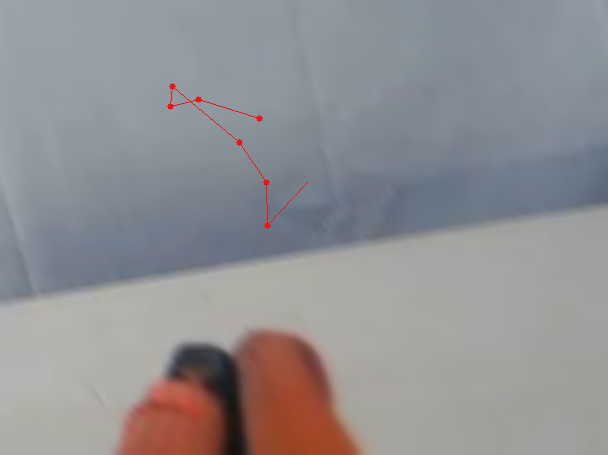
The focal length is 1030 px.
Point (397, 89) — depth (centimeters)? 63.7
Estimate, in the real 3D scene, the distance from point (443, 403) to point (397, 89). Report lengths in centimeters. 22.8
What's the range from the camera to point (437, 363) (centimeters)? 50.8
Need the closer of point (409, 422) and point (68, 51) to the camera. point (409, 422)
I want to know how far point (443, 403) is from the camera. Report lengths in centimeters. 47.9
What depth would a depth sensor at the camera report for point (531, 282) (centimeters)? 56.1
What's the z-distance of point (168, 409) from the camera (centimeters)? 9.7
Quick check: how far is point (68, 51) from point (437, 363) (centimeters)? 29.9
